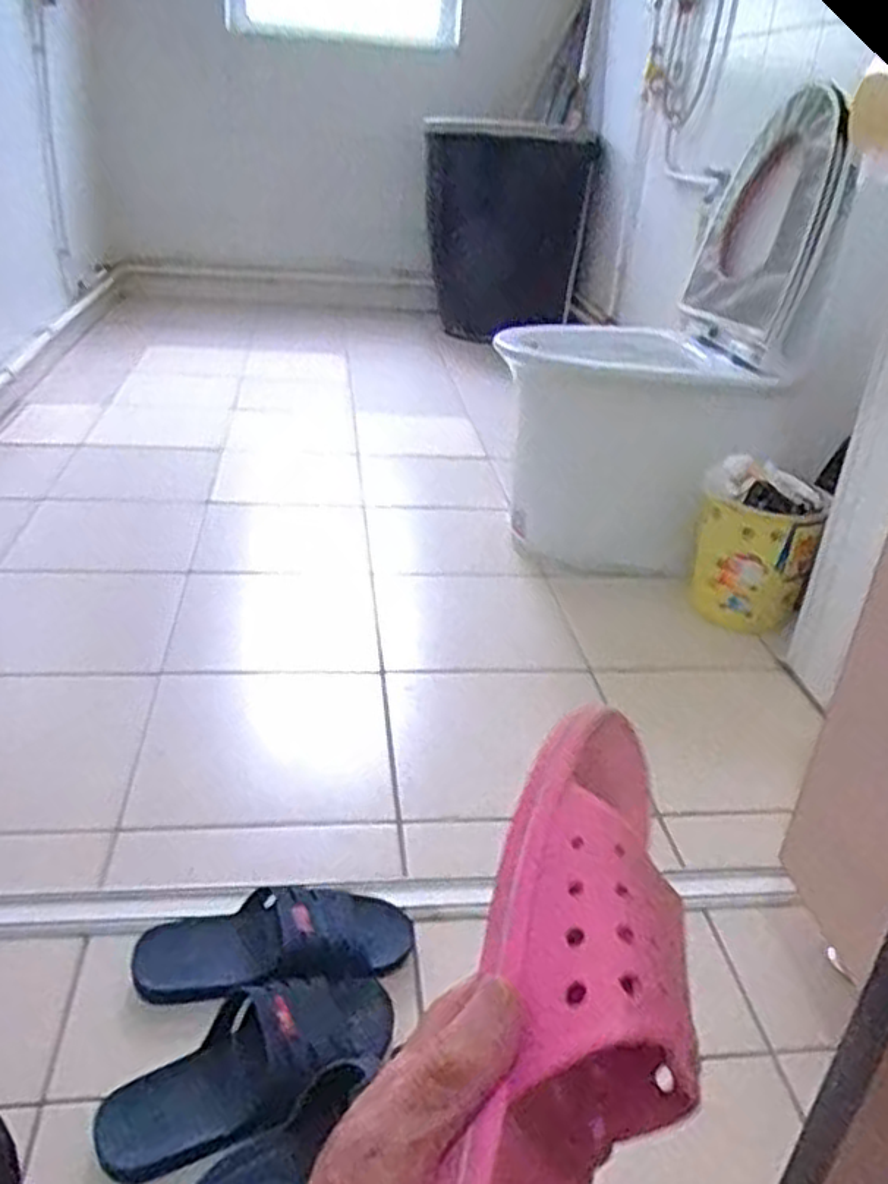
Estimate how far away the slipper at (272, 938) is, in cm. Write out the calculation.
Edges: (130, 964), (413, 925)
Actual size across the line of sight ≈ 29.5 cm
Apparent size = √((413 - 130)² + (964 - 925)²) = 286 px
Focal length ≈ 920 px
Distance from the camera = focal length · actual size / apparent size = 920 · 29.5 / 286 = 94.9 cm
